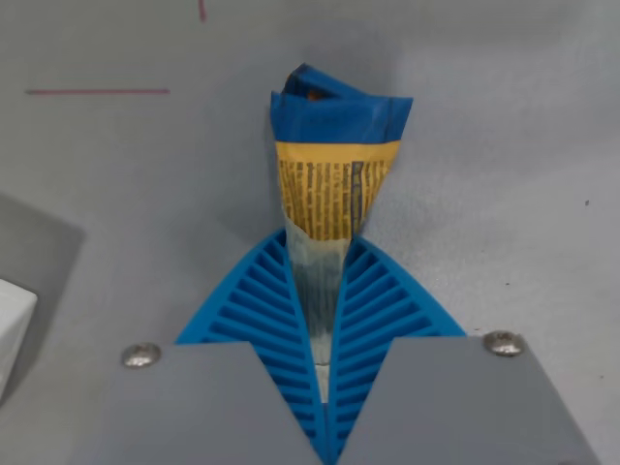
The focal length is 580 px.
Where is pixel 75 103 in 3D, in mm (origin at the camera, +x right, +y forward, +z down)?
(-76, 188, -43)

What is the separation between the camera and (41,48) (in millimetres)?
182

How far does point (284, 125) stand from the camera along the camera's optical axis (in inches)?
5.95

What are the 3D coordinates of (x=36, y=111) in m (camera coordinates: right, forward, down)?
(-0.089, 0.190, -0.041)

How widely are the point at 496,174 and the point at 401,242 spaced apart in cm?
3.9

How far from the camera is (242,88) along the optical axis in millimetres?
186

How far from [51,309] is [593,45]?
205 mm

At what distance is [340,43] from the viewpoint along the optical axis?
180 millimetres

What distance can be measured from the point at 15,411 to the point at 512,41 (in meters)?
0.23

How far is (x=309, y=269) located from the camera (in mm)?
167

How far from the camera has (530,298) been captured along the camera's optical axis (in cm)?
21.5

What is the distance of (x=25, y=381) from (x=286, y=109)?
161 millimetres

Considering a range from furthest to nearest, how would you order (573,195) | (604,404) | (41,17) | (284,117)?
(604,404)
(573,195)
(41,17)
(284,117)

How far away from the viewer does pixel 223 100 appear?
18.7cm

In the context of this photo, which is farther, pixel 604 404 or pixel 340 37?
pixel 604 404

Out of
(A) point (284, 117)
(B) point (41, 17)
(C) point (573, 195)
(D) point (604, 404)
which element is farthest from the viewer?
(D) point (604, 404)

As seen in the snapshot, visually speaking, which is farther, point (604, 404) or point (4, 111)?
point (604, 404)

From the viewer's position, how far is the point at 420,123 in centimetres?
19.0

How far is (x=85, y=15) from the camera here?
0.18m

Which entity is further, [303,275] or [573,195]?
[573,195]

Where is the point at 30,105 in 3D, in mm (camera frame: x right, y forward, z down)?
(-90, 189, -43)

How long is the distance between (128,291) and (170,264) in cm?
2.0

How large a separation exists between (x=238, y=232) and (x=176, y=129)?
4.1 centimetres
